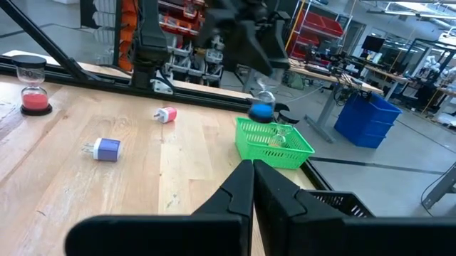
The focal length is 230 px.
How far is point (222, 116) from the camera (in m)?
0.641
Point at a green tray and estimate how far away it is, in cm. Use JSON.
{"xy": [287, 156], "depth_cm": 46.7}
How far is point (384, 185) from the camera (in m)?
2.271
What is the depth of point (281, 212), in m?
0.063
